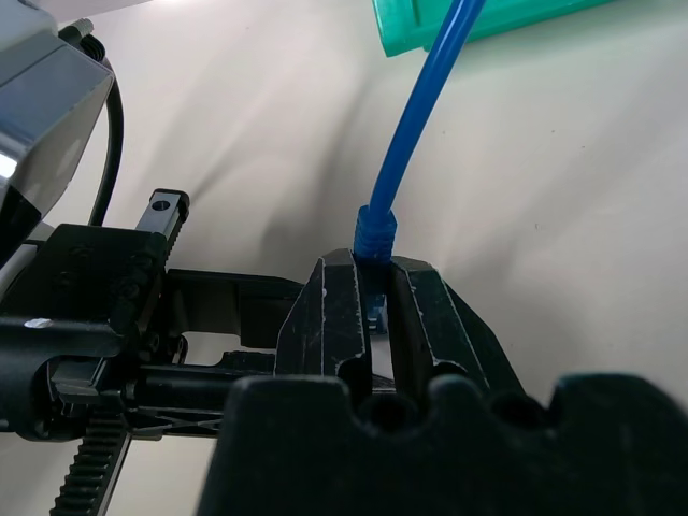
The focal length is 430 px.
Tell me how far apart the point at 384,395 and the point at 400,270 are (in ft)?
0.16

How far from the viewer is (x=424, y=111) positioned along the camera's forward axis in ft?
0.27

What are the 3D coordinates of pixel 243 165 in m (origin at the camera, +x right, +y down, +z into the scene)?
(-0.045, -0.044, 0.202)

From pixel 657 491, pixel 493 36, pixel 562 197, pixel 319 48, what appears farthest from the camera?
pixel 319 48

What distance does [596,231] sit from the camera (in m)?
0.12

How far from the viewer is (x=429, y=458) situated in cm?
4.8

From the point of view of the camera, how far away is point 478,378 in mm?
64

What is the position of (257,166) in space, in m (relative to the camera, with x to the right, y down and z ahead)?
(-0.037, -0.043, 0.198)

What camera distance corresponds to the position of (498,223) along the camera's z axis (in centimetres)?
13.6

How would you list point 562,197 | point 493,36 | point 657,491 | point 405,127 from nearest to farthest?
point 657,491 → point 405,127 → point 562,197 → point 493,36

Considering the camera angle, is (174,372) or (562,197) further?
(562,197)

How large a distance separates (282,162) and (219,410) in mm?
121

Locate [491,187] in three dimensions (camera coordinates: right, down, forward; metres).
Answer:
(0.052, -0.024, 0.143)

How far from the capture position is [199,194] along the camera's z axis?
20.7 centimetres

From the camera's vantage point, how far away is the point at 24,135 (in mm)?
72

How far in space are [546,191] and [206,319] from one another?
11.7 centimetres

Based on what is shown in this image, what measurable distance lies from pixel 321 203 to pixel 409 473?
0.446ft

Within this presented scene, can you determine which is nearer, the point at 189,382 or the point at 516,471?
the point at 516,471

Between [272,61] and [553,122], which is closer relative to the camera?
[553,122]

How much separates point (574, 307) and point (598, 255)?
0.056ft

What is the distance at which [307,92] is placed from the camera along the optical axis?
203mm

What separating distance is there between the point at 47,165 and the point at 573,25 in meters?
0.17

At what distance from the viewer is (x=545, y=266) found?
4.91 inches
